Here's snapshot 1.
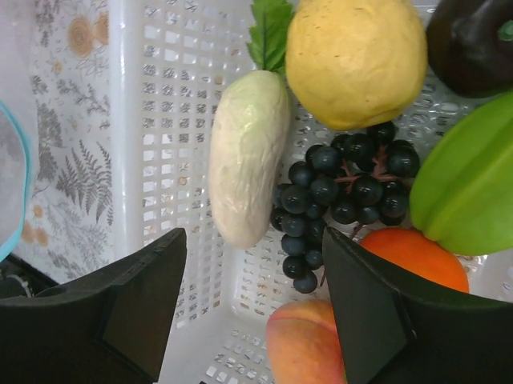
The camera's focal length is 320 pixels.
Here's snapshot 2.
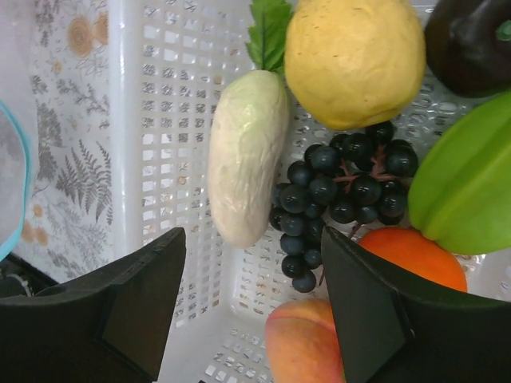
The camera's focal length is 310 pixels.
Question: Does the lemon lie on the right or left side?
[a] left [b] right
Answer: [b]

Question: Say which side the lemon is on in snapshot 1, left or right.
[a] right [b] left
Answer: [a]

